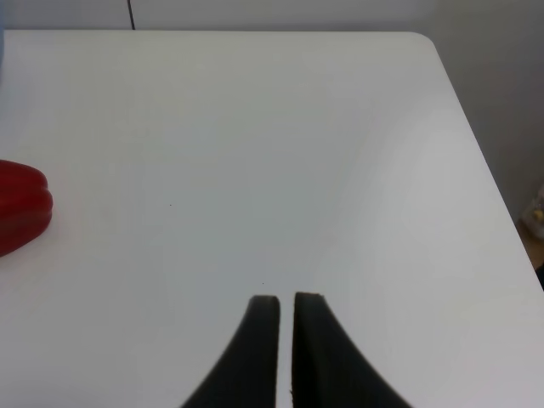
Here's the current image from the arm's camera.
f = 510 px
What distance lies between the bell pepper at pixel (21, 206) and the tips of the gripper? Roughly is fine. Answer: I'd put it at 376 mm.
